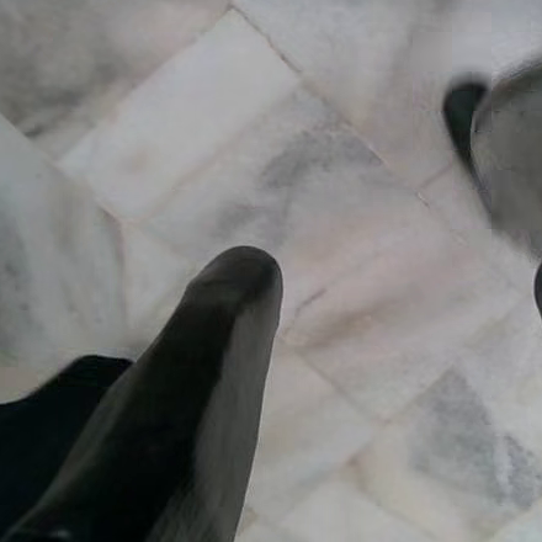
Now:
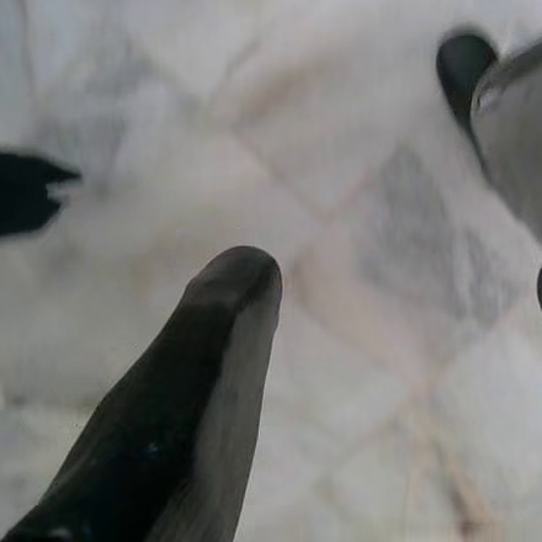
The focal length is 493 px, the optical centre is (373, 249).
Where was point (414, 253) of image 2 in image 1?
[462, 450]
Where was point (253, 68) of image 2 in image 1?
[321, 303]
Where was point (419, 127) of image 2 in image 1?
[469, 353]
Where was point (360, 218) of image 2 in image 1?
[414, 422]
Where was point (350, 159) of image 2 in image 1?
[406, 376]
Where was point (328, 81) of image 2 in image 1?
[388, 315]
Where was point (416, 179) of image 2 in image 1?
[465, 393]
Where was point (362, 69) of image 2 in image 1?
[419, 306]
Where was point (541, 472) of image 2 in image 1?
out of view
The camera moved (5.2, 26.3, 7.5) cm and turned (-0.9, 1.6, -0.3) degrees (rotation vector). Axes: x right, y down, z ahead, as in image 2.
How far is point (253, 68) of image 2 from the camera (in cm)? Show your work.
Same point in image 1: (321, 303)
Lens distortion: small
Corrected for the turn = (321, 303) rotated by (0.9, -1.6, 0.3) degrees = (307, 295)
Disparity in y = 295 - 68 = 227 px
Pixels from centre = 295 - 249 = 46 px
Depth = (focal length · move down - pixels from centre · move ahead) / disparity = (493 · 26.3 - 46 · 7.5) / 227 = (12965.9 - 345) / 227 = 12620.9 / 227 = 55.6 cm
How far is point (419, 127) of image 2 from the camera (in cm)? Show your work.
Same point in image 1: (469, 353)
Lens distortion: small
Corrected for the turn = (469, 353) rotated by (0.9, -1.6, 0.3) degrees = (454, 345)
Disparity in y = 345 - 127 = 218 px
Pixels from centre = 345 - 249 = 96 px
Depth = (focal length · move down - pixels from centre · move ahead) / disparity = (493 · 26.3 - 96 · 7.5) / 218 = (12965.9 - 720) / 218 = 12245.9 / 218 = 56.2 cm
